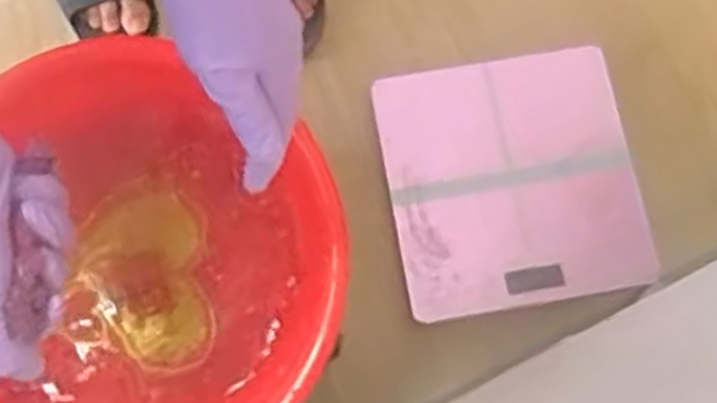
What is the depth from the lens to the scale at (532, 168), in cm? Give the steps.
Opposite edges: (390, 203), (631, 159)
Physical size across the line of sight ≈ 25.2 cm
Size in pixels = √((631 − 390)² + (203 − 159)²) = 245 px
Focal length ≈ 930 px
Depth = focal length × physical size / size in pixels = 930 × 25.2 / 245 = 95.7 cm
